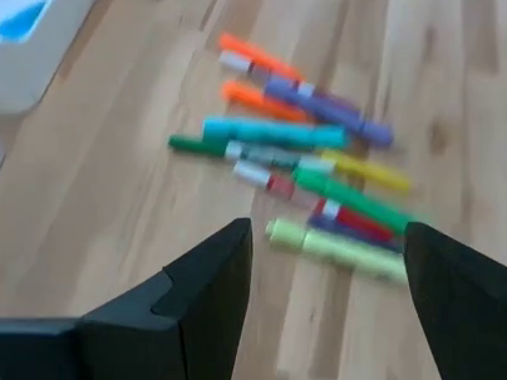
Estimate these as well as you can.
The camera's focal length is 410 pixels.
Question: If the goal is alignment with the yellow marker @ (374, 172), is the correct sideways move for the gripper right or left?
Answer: right

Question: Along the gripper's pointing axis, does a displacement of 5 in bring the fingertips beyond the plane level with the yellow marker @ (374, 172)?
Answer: no

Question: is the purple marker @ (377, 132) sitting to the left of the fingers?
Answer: no

